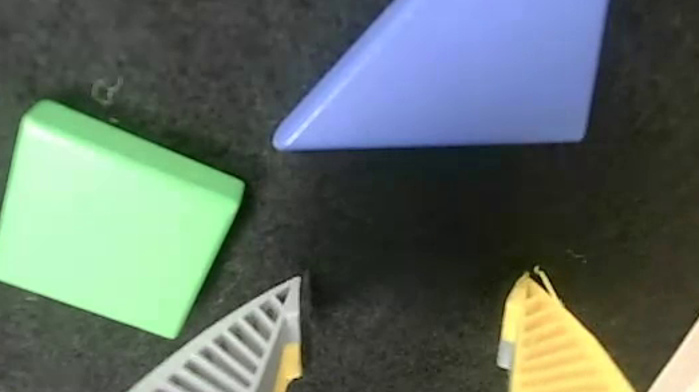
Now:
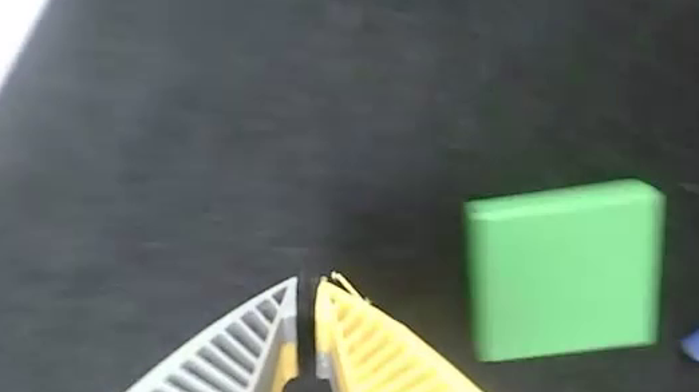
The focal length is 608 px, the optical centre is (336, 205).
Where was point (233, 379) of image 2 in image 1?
on the gripper
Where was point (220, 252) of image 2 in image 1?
out of view
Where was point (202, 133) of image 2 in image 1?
out of view
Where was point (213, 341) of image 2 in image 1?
on the gripper
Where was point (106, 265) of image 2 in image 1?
out of view
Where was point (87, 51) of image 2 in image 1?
out of view
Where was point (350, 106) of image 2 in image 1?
out of view
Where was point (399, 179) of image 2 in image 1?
out of view
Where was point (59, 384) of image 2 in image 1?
out of view
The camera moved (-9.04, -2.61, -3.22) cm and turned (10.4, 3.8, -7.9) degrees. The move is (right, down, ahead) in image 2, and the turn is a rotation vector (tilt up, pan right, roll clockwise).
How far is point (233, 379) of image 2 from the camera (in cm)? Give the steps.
Same point in image 1: it moves with the camera, so can't triangulate
Estimated depth ≈ 9.6 cm
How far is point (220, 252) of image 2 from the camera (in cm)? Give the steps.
Same point in image 1: out of view, so can't triangulate
Estimated depth ≈ 12.8 cm
